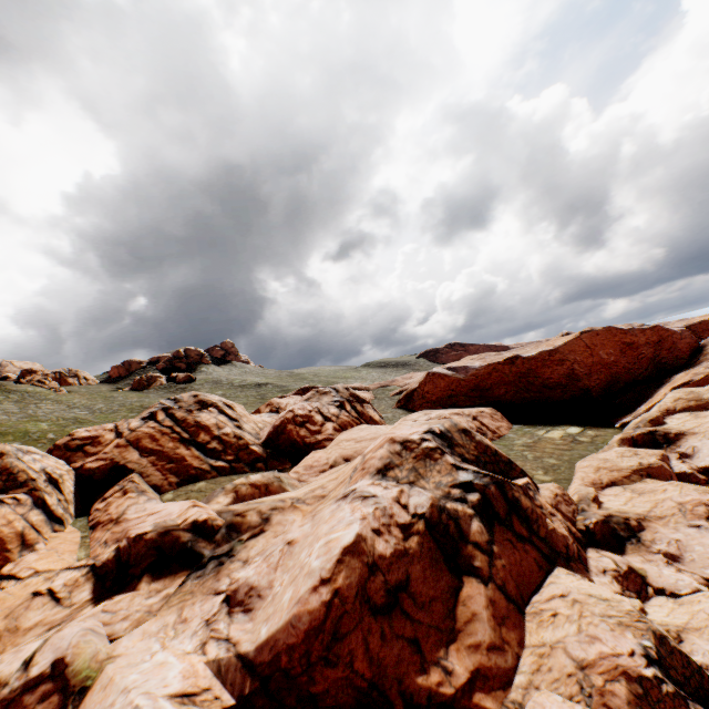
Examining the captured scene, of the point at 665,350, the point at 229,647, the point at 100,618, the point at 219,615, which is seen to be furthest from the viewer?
the point at 665,350

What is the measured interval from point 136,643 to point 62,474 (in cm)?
1837

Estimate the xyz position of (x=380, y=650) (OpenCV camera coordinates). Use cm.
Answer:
(69, 782, 935)

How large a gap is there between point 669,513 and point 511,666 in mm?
12779

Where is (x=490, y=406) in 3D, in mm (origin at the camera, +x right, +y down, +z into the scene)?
(18375, 6975, 48000)

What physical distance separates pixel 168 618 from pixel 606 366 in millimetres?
51204

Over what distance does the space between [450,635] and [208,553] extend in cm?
1165

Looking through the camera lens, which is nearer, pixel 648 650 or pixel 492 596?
pixel 648 650

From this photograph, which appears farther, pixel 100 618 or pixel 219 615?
pixel 100 618

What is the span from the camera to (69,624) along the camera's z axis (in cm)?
1298

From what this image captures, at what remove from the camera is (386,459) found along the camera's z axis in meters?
16.4

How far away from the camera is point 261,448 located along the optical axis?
32438mm

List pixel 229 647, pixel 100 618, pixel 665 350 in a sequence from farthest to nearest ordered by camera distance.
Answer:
pixel 665 350
pixel 100 618
pixel 229 647

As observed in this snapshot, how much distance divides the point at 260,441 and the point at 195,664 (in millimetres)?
24526

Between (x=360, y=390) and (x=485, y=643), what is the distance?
176 feet

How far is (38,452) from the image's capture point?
25.0 m

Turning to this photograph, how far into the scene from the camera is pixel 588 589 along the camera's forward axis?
10891 mm

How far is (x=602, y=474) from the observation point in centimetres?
2116

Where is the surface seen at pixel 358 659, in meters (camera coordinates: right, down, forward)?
(0.10, 7.80, 9.05)

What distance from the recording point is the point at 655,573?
14141 mm

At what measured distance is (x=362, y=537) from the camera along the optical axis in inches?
428

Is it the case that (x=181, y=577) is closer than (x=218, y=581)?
No

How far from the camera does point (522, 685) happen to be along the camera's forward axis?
9164mm
